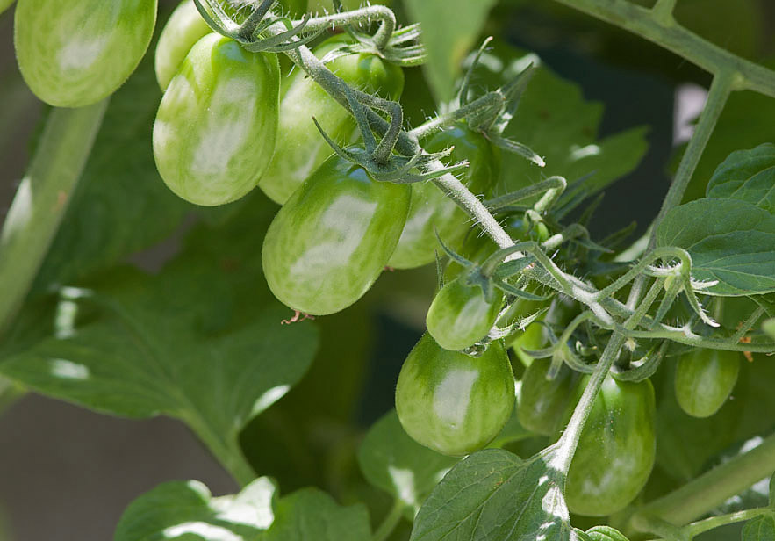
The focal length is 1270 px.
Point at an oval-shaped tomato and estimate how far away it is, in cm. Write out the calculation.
Location: (217, 121)
Endpoints: (197, 204), (238, 44)
Span in the image = √((238 - 197)² + (204 - 44)²) = 165 px
Physical span ≈ 4.0 cm
Depth = focal length · physical span / span in the image = 1270 · 4.0 / 165 = 30.8 cm
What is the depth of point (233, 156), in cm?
30.8
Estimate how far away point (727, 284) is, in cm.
30.7
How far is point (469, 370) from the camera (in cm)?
32.6
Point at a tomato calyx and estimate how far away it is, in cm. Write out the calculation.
Location: (384, 148)
Endpoints: (312, 119), (434, 178)
Span in the image = √((434 - 312)² + (178 - 119)²) = 136 px
Physical span ≈ 3.2 cm
Depth = focal length · physical span / span in the image = 1270 · 3.2 / 136 = 29.9 cm
